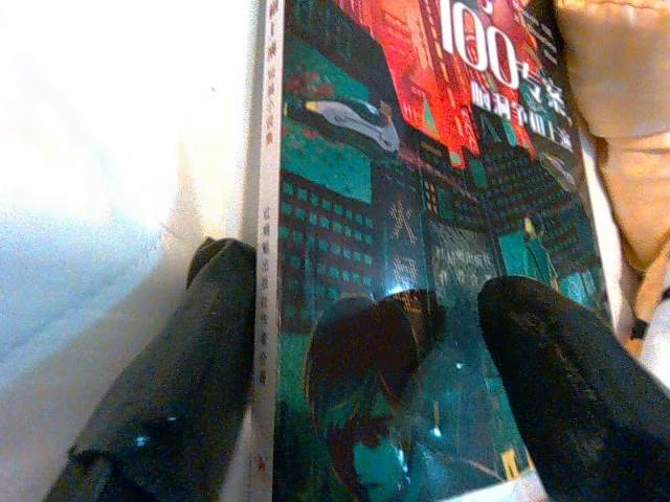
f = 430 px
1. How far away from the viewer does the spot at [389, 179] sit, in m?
Somewhere near 0.105 m.
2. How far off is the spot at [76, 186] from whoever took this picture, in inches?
3.1 in or so.
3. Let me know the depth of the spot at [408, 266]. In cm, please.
10.4 cm, roughly.
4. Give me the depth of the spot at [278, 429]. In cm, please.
Its depth is about 7.5 cm.
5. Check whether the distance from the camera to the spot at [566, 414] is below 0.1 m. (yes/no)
yes
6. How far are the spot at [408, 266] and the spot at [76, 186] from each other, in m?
Roughly 0.072 m in a straight line.
